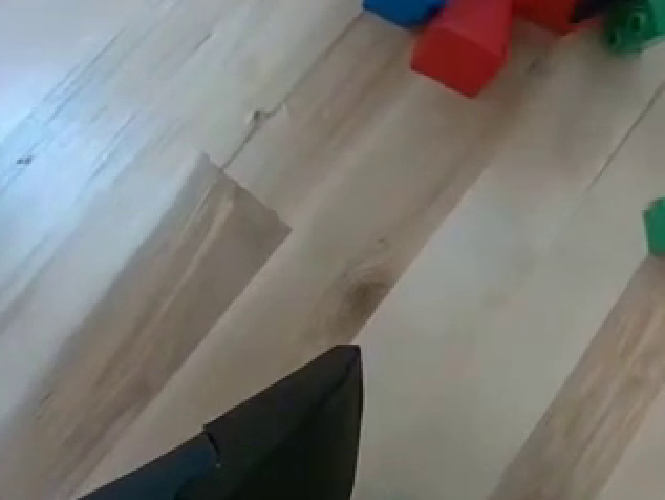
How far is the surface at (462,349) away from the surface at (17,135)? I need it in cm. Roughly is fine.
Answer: About 17cm apart.
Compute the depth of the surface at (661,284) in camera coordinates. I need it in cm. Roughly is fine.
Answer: About 29cm.
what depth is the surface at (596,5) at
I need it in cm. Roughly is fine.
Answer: Maybe 22cm.
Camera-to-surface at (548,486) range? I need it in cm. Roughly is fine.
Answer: Around 28cm.
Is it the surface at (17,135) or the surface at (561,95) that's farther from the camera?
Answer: The surface at (561,95).
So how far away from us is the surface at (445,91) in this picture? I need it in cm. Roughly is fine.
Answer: Depth: 27cm.
